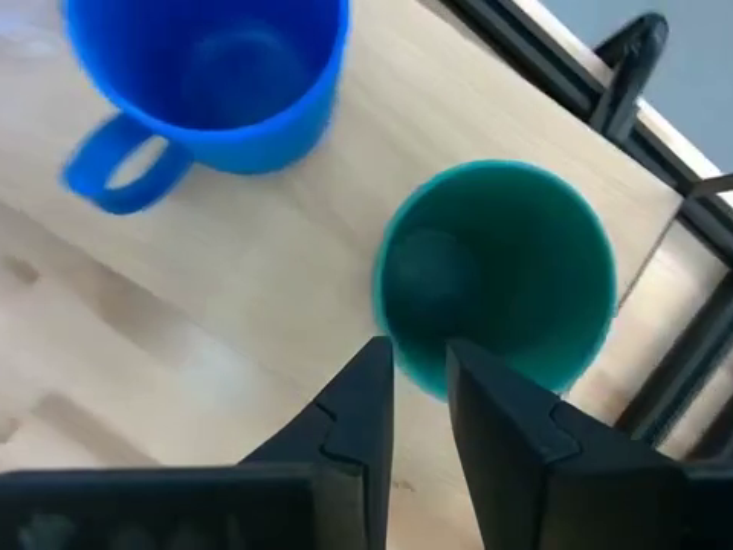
By my estimate, the spot at pixel (643,196) is 0.266 meters from the camera.
The camera is separated from the spot at pixel (261,275) by 0.248 meters.
The estimated depth of the spot at pixel (484,339) from the camera is 0.242 meters.
The camera is separated from the spot at pixel (605,477) by 0.050 meters.
The real-world distance between the spot at pixel (484,339) and the spot at pixel (261,275) is approximately 0.114 meters.
Of the spot at pixel (523,469) and the spot at pixel (695,492), nearest the camera position is the spot at pixel (695,492).
By my estimate, the spot at pixel (727,375) is 0.320 meters from the camera.
